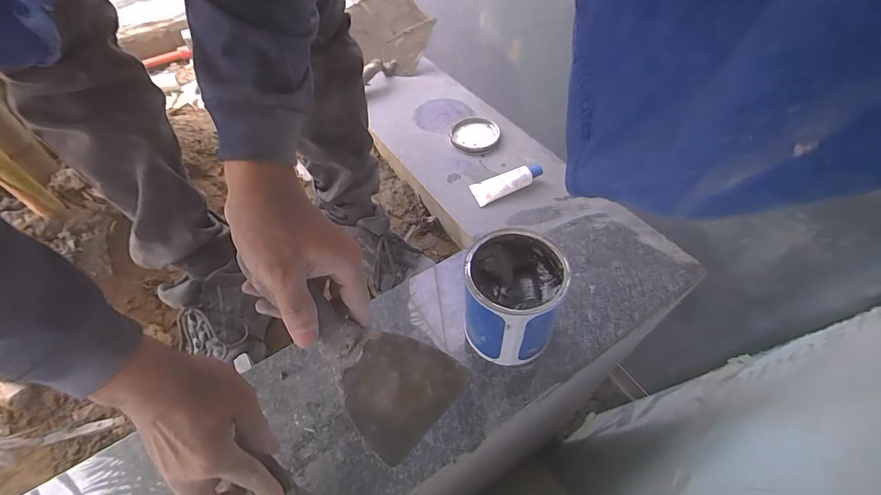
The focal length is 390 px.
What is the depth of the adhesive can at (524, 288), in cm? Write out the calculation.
Endpoints: (517, 228), (517, 365)
True size: about 15.0 cm
Size in pixels = 365 - 228 = 137 px
Distance from the camera = focal length * true size / size in pixels = 390 * 15.0 / 137 = 42.7 cm
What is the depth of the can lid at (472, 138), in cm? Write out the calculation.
Endpoints: (449, 135), (500, 135)
True size: about 9.0 cm
Size in pixels = 500 - 449 = 51 px
Distance from the camera = focal length * true size / size in pixels = 390 * 9.0 / 51 = 68.8 cm
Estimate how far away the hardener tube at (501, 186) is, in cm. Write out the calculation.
Endpoints: (473, 196), (542, 170)
True size: about 11.3 cm
Size in pixels = sqrt((542 - 473)^2 + (196 - 170)^2) = 74 px
Distance from the camera = focal length * true size / size in pixels = 390 * 11.3 / 74 = 59.6 cm
